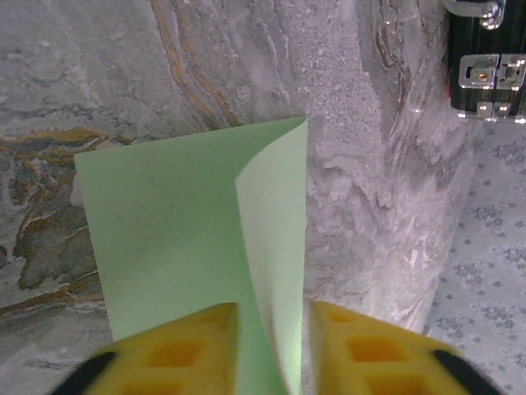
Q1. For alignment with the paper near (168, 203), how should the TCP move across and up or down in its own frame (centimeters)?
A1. Move 3.1 cm to the left and 2.8 cm up.

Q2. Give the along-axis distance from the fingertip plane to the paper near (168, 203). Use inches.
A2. Approx. 0.7 in.

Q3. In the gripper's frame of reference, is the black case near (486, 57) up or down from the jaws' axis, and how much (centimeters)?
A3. You'd move 6.4 cm up.

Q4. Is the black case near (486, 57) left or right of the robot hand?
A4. Right, no doubt.

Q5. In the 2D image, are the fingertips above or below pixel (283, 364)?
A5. In the 2D image, the fingertips are above pixel (283, 364).

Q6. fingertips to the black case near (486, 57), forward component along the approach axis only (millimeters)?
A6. Still 182 mm.

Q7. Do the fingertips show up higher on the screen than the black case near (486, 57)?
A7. No.

